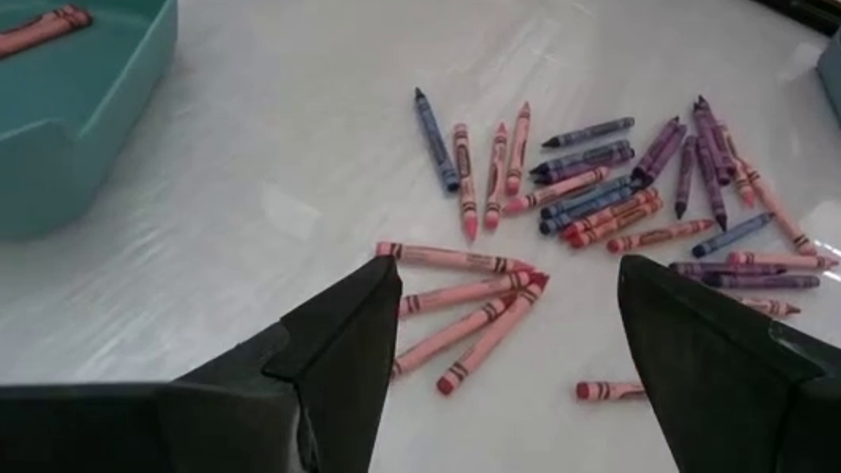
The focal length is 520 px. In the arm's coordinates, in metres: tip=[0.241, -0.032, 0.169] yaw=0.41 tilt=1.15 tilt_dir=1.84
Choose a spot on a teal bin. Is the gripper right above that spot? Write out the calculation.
Teal bin: pixel (61, 126)
Spot straight below the gripper: below the image
Gap right in the image ≈ -0.156 m
Gap up in the image ≈ 0.105 m
Image right, in the arm's axes = (cos(yaw), sin(yaw)) = (cos(0.41), sin(0.41)) = (0.917, 0.399)
Image up, in the arm's axes = (-sin(yaw), cos(yaw)) = (-0.399, 0.917)
Move = gap right × image right + gap up × image up = -0.156 × (0.917, 0.399) + 0.105 × (-0.399, 0.917) = (-0.185, 0.034) m
Goal = tip + move = (0.241, -0.032) + (-0.185, 0.034) = (0.056, 0.002) m
Distance to move = √((-0.185)² + 0.034²) = 0.188 m
Lined up (within 0.02 m)? 0.188 ≥ 0.02, so no
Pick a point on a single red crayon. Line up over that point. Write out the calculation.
Single red crayon: pixel (18, 38)
Spot straight below the gripper: below the image
Gap right in the image ≈ -0.257 m
Gap up in the image ≈ 0.234 m
Image right, in the arm's axes = (cos(yaw), sin(yaw)) = (cos(0.41), sin(0.41)) = (0.917, 0.399)
Image up, in the arm's axes = (-sin(yaw), cos(yaw)) = (-0.399, 0.917)
Move = gap right × image right + gap up × image up = -0.257 × (0.917, 0.399) + 0.234 × (-0.399, 0.917) = (-0.329, 0.112) m
Goal = tip + move = (0.241, -0.032) + (-0.329, 0.112) = (-0.088, 0.080) m
Distance to move = √((-0.329)² + 0.112²) = 0.348 m
Already lined up (within 0.02 m)? 0.348 ≥ 0.02, so no
